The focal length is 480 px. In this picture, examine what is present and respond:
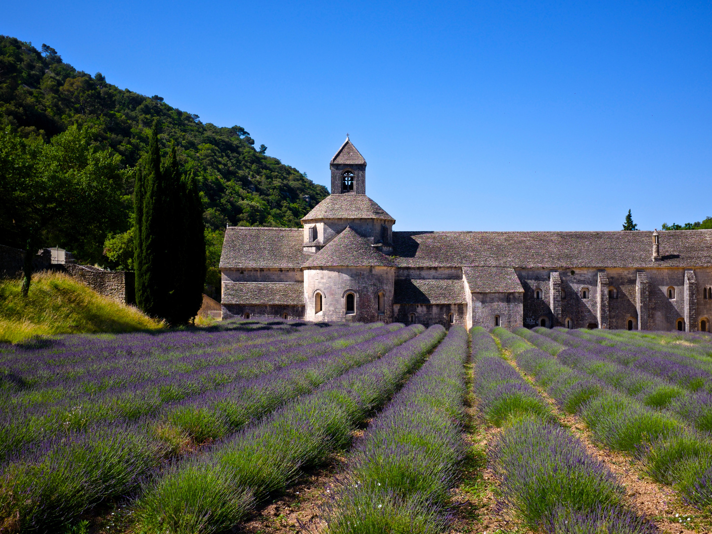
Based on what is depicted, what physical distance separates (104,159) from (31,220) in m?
18.1

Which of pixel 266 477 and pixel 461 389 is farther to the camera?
pixel 461 389

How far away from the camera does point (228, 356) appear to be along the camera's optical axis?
12.1 meters

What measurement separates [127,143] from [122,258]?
2851cm

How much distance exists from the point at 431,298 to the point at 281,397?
26.8m

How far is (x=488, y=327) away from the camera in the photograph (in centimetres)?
3232

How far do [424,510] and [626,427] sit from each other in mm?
4057

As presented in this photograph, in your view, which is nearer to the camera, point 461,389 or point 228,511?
point 228,511

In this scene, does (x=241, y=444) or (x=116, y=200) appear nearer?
(x=241, y=444)

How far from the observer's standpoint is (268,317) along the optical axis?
32.8 meters

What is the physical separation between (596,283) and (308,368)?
102 ft

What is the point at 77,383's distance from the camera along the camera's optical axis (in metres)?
7.43

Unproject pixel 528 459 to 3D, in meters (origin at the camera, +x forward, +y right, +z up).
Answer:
(4.98, 1.77, -1.98)

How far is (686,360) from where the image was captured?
45.9ft

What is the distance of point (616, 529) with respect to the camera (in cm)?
353

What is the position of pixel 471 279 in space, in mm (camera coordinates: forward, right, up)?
(33620, 8017, -844)

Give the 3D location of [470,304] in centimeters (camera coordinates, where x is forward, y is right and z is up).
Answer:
(3283, 776, -254)

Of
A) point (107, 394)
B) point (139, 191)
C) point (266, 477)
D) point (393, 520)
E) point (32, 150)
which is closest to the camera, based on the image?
point (393, 520)

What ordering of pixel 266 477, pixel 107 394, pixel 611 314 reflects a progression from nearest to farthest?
pixel 266 477 < pixel 107 394 < pixel 611 314

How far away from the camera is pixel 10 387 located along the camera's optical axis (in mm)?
7044

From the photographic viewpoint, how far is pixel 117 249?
42.8 meters

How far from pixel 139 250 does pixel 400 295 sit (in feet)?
59.5

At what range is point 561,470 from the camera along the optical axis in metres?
4.53
